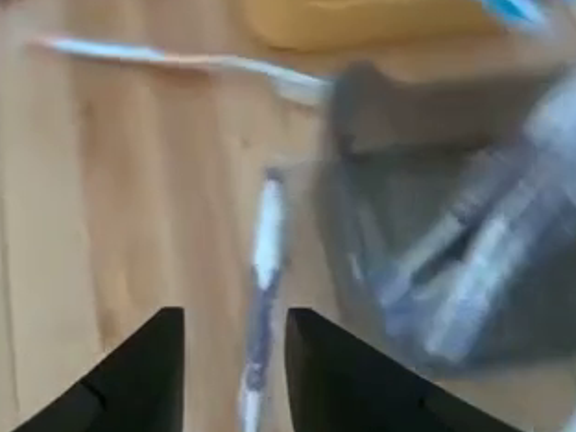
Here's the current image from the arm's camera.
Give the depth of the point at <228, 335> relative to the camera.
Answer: 11.8 inches
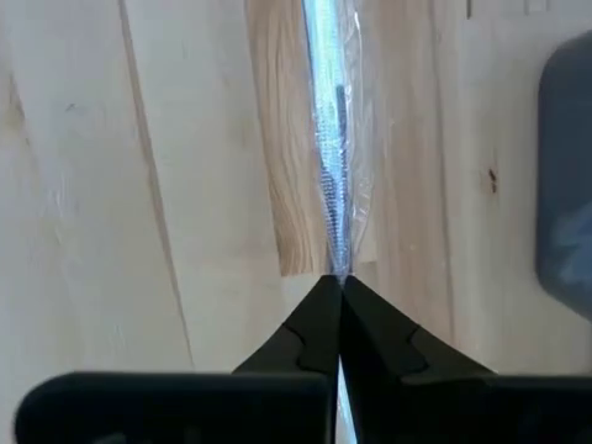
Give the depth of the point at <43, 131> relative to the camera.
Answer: 6.0 inches
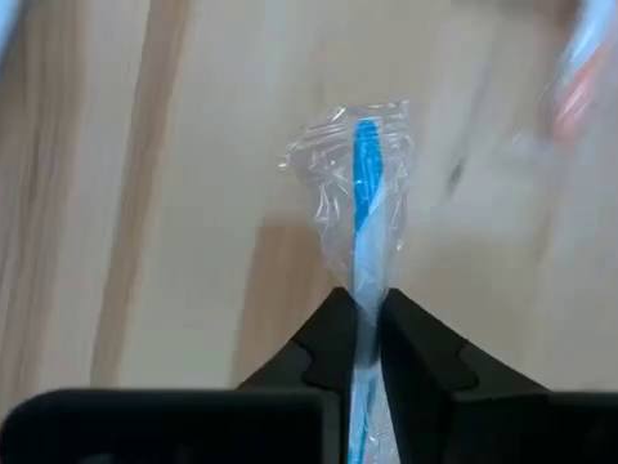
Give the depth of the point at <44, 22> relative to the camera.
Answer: 4.8 inches
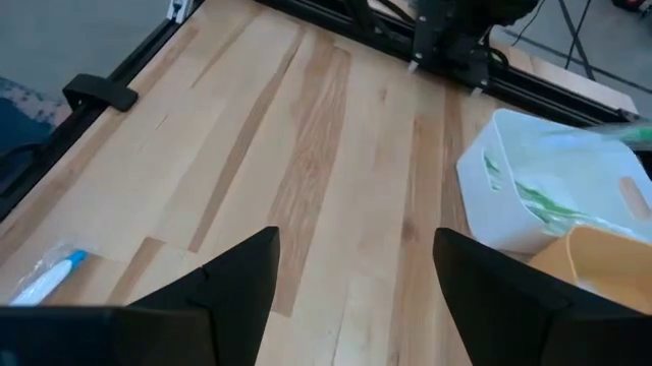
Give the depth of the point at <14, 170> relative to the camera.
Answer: 10.5 inches
